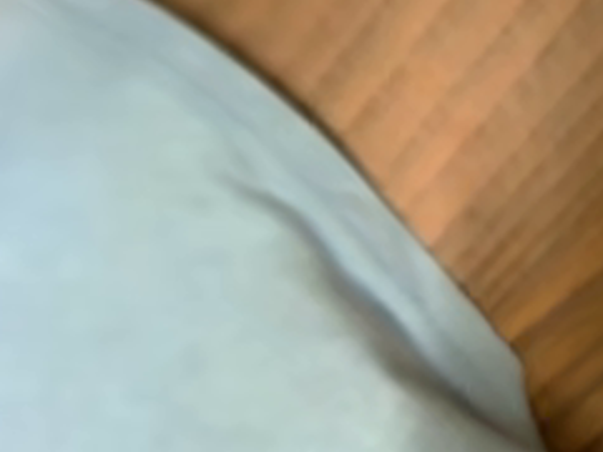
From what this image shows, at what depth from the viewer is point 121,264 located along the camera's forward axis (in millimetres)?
200

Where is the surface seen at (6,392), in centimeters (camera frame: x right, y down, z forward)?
(-7.0, 4.1, 21.4)

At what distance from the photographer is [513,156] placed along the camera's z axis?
0.550ft

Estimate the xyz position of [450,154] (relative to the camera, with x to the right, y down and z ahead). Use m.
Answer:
(0.032, -0.015, 0.172)

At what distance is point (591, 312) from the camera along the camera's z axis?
165 millimetres

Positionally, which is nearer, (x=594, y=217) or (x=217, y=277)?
(x=594, y=217)

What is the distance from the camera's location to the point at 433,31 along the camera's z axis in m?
0.171

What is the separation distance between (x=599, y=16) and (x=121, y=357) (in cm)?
13.3

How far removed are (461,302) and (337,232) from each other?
0.103 ft

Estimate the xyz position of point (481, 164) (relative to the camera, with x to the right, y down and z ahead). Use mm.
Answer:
(38, -13, 170)

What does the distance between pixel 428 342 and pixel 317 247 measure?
1.27 inches

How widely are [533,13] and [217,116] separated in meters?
0.073

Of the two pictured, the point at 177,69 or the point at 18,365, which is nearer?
the point at 177,69

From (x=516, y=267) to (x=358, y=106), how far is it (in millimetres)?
49

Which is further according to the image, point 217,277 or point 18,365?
point 18,365

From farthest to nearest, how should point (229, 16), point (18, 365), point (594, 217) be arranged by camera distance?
point (18, 365)
point (229, 16)
point (594, 217)

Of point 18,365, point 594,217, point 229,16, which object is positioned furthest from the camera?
point 18,365

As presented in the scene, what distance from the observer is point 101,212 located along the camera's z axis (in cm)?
20.1

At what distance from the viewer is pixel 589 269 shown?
16.4 centimetres

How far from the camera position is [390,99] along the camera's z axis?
17.6 centimetres

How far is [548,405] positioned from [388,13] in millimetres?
91

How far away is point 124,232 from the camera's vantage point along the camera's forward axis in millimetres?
199

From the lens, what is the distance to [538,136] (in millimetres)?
165
